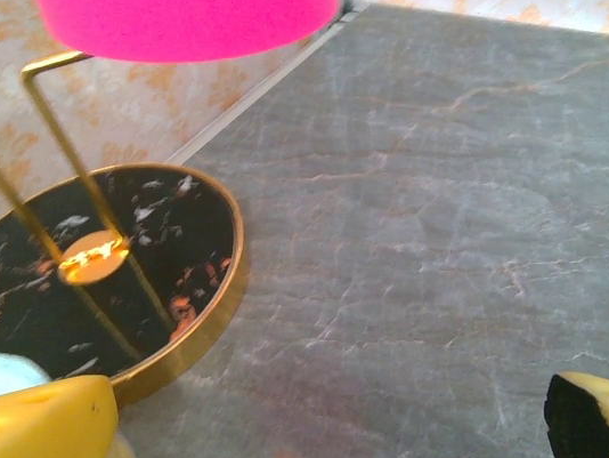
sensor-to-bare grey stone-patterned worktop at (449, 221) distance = 251 mm
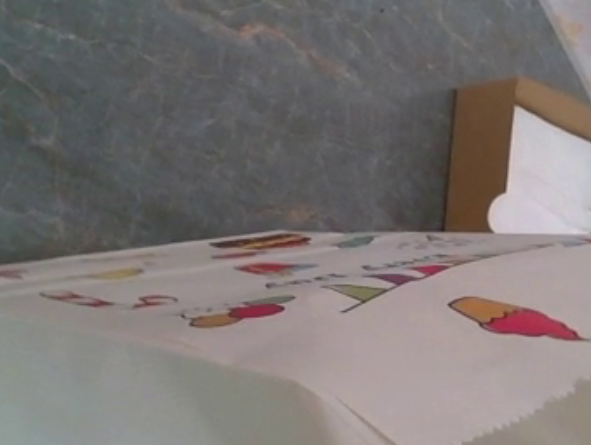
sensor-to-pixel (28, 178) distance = 323 mm
